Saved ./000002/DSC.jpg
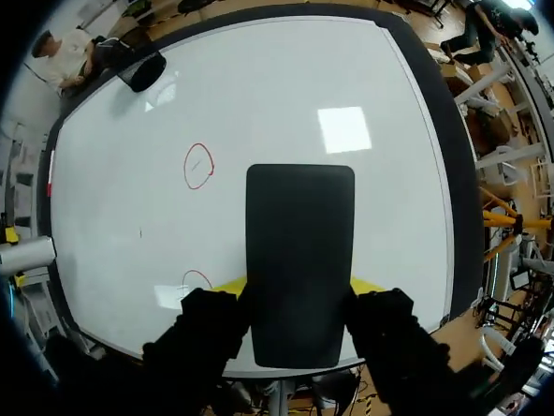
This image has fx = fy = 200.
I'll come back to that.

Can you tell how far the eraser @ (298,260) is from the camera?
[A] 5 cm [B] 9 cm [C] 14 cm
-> [B]
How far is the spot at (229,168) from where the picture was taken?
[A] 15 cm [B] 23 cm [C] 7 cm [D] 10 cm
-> [B]
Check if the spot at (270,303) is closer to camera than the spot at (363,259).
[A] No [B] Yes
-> [B]
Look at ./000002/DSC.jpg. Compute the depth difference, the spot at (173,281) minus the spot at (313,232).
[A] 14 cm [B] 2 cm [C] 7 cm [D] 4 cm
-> [A]
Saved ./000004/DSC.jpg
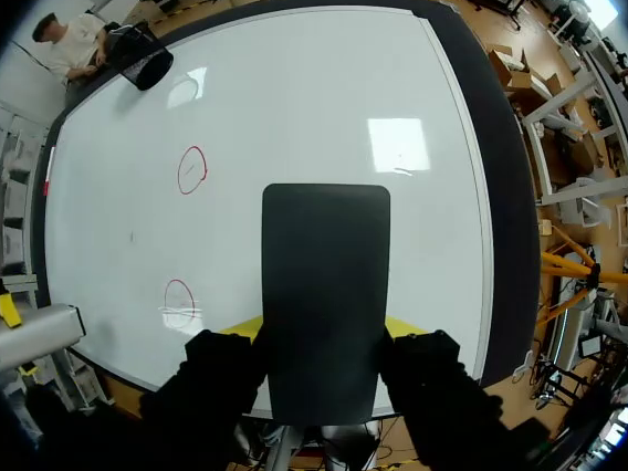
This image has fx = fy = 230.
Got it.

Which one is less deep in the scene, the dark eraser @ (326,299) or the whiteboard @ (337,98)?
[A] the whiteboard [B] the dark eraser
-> [B]
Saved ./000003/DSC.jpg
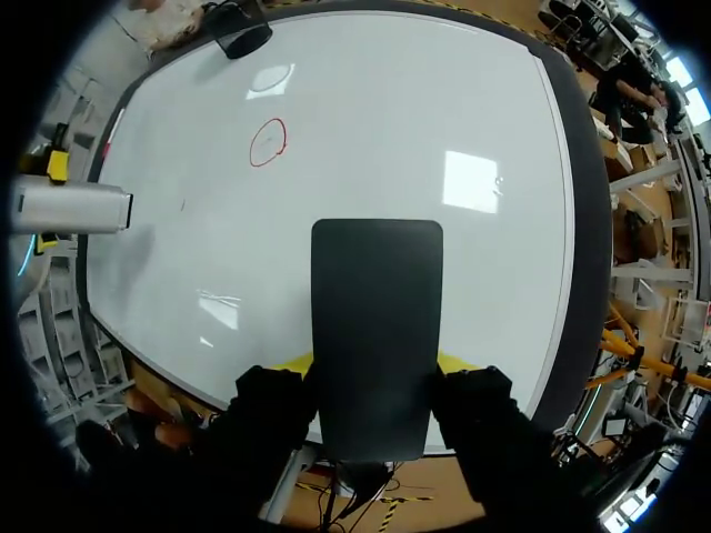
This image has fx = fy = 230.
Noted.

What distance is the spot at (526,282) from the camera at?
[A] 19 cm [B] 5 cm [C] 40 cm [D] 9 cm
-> [A]
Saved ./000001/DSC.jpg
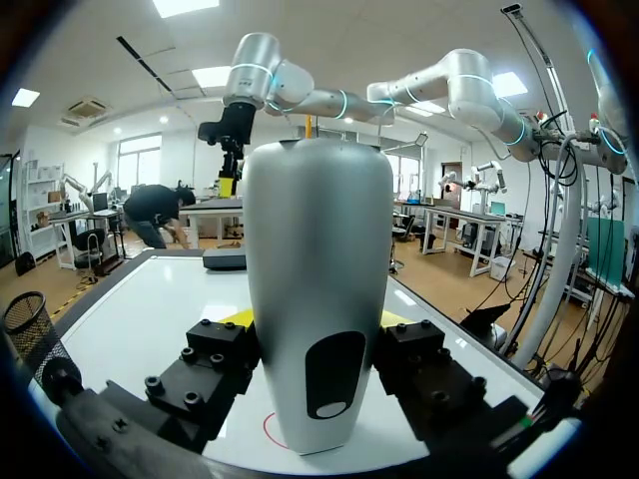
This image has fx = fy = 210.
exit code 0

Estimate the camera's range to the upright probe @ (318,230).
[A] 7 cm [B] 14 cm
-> [A]
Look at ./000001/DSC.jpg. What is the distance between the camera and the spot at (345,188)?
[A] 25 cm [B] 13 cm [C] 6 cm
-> [C]
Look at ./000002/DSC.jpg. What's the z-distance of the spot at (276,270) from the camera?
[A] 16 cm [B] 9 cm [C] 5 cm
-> [B]
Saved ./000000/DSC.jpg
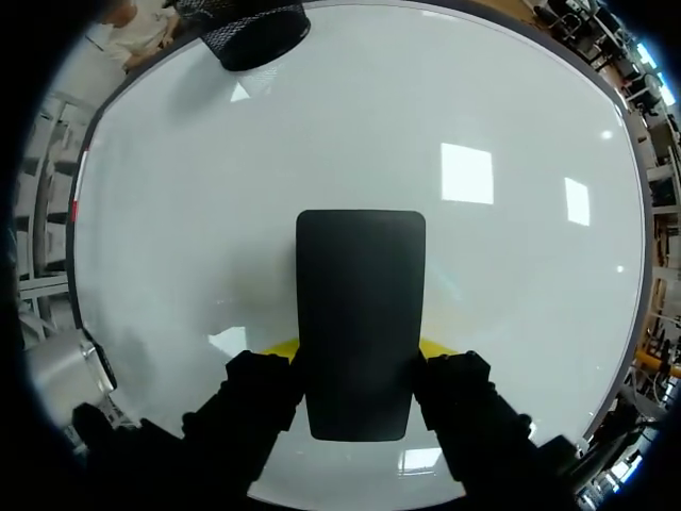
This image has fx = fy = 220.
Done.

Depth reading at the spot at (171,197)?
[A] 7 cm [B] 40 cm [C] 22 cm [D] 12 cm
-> [D]
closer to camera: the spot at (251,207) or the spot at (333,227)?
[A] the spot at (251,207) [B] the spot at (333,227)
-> [B]
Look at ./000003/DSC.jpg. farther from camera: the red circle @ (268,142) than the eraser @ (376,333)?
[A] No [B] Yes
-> [B]
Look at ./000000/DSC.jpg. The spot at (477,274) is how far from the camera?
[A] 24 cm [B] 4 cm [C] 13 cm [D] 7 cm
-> [C]
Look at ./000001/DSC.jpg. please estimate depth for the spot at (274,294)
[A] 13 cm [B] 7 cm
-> [B]
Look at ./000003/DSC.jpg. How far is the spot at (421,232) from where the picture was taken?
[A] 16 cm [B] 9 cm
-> [B]
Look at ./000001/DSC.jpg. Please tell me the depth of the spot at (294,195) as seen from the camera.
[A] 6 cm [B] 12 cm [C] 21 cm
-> [A]
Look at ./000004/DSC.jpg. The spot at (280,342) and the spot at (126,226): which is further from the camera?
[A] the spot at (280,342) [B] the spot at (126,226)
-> [B]
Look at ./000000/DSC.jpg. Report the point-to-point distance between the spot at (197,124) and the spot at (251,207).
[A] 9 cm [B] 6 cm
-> [A]
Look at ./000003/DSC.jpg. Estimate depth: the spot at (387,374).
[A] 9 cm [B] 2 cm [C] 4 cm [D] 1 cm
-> [A]
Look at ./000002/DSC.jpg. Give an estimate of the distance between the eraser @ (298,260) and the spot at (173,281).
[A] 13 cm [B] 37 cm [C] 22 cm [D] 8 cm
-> [C]
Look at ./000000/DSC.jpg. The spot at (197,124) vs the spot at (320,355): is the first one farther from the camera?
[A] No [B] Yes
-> [B]
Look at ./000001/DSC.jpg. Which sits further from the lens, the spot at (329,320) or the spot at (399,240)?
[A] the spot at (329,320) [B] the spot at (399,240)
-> [B]
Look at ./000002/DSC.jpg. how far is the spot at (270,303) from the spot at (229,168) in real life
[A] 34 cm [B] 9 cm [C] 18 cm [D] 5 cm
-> [C]
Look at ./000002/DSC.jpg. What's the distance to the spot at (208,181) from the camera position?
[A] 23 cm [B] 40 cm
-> [A]
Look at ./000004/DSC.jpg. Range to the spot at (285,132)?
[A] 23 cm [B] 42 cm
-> [A]
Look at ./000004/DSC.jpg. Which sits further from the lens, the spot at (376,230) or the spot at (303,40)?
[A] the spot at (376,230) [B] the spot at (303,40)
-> [B]
